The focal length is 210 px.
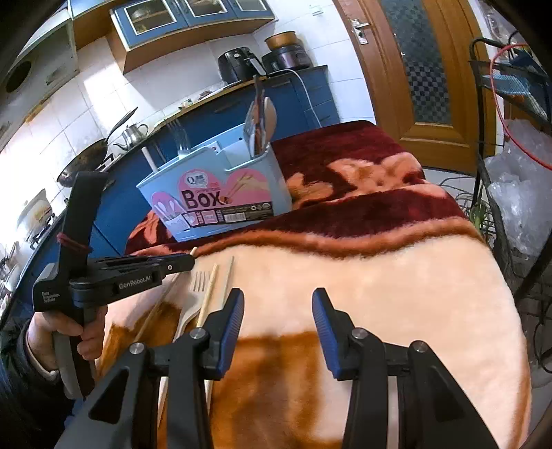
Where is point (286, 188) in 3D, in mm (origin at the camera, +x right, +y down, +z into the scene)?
(13, -68, 279)

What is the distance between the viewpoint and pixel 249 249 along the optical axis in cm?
22.2

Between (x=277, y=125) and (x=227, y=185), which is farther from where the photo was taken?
(x=277, y=125)

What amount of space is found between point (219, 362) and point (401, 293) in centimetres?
12.3

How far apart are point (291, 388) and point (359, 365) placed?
7.0 centimetres

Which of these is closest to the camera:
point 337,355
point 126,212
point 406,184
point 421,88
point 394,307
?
point 337,355

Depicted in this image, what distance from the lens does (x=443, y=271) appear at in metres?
0.119

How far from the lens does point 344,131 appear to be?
388mm

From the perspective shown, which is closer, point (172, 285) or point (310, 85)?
point (172, 285)

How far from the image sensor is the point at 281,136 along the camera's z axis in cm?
106.2

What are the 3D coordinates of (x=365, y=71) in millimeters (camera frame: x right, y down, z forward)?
(547, -1039, 912)

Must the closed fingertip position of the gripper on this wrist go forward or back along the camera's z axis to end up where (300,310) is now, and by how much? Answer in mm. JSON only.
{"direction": "forward", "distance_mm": 20}

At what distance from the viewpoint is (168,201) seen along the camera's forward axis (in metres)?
0.251

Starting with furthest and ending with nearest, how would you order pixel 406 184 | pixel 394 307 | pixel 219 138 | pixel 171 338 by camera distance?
pixel 219 138 > pixel 406 184 > pixel 171 338 > pixel 394 307

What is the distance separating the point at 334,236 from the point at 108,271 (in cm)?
19.5

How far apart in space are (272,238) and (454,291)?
0.581ft

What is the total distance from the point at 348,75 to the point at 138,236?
4.934ft

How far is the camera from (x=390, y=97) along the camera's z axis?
932 millimetres

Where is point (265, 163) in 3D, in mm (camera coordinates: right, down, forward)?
(-12, -82, 218)

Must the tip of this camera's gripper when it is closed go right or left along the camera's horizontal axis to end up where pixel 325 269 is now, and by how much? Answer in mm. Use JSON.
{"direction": "right", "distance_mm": 38}

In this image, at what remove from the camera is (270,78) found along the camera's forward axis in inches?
34.29

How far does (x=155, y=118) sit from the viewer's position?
98.2 centimetres

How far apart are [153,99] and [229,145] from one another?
121.6 centimetres

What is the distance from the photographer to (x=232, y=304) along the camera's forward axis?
10.2 centimetres

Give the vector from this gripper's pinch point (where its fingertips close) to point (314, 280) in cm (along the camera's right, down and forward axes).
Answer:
(2.9, -0.4, 3.4)

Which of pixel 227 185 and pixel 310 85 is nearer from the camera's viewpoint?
pixel 227 185

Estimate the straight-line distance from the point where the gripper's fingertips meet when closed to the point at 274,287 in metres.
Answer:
0.045
